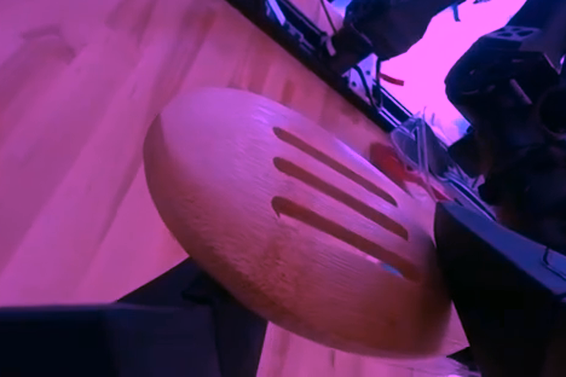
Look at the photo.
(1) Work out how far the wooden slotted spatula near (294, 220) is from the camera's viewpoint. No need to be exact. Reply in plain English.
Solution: Roughly 7 cm.
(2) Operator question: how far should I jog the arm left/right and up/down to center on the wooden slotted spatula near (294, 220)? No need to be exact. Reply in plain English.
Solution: Move the gripper 2 cm to the left and 2 cm up.
